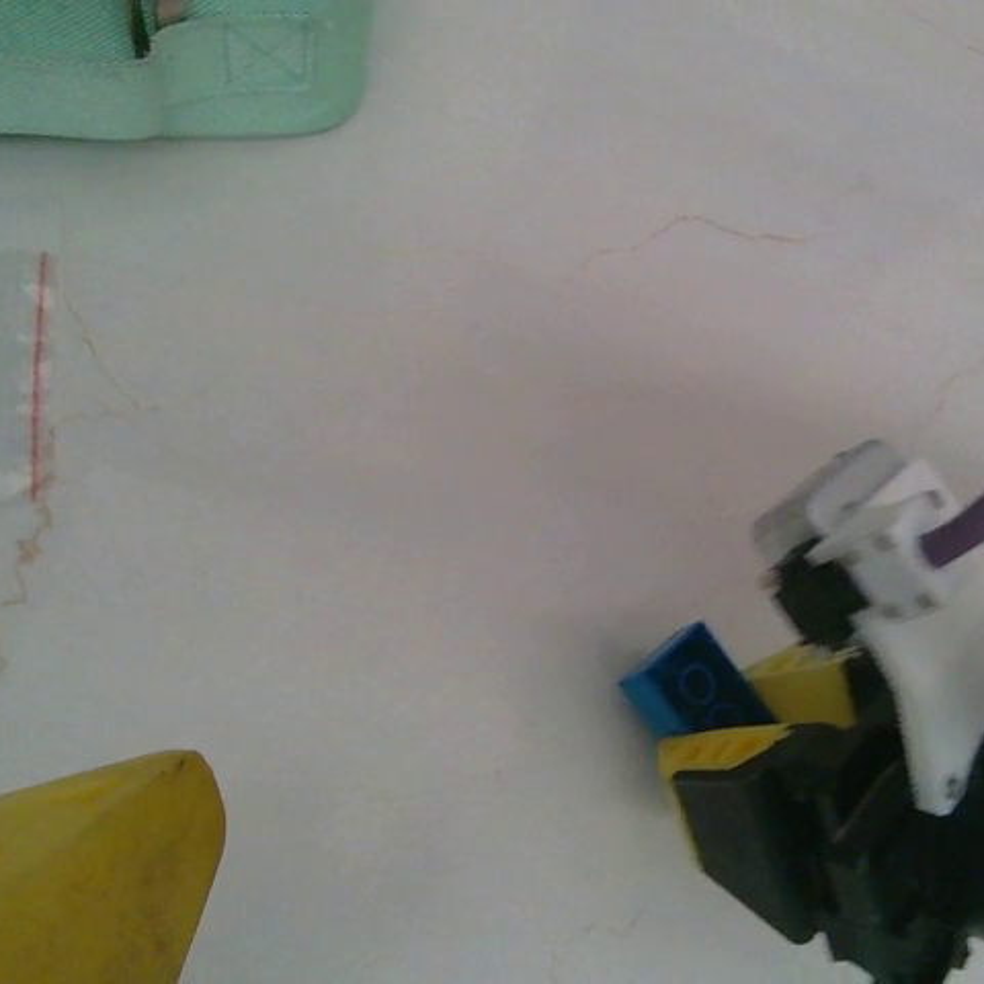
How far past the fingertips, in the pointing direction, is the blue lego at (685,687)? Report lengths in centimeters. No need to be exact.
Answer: 15 cm
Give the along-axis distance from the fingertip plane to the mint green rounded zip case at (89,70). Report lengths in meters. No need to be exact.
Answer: 0.22 m
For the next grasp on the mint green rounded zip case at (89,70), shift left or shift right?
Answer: left
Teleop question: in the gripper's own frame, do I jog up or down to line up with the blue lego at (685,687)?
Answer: down
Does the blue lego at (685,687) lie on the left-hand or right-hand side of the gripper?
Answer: right
